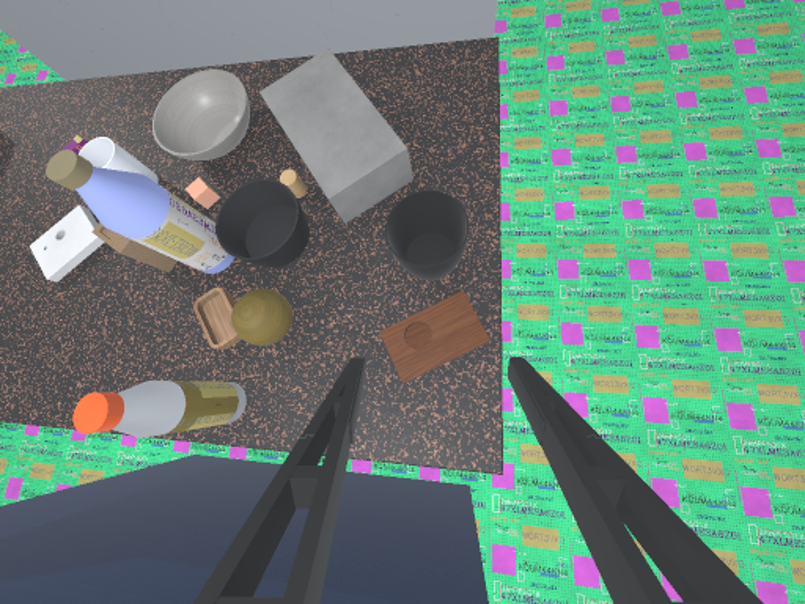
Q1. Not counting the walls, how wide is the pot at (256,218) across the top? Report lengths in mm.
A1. 104

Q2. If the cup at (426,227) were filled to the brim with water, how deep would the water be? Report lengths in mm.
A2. 74

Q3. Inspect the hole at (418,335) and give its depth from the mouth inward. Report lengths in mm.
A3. 9

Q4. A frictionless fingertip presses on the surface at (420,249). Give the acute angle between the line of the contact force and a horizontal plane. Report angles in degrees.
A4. 89

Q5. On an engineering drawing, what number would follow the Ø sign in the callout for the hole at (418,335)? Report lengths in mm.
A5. 33

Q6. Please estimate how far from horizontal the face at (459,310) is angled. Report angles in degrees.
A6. 0

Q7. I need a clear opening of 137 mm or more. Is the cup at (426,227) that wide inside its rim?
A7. No.

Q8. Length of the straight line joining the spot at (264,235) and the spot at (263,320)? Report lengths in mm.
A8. 151

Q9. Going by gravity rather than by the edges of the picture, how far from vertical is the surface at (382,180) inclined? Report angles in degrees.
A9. 0

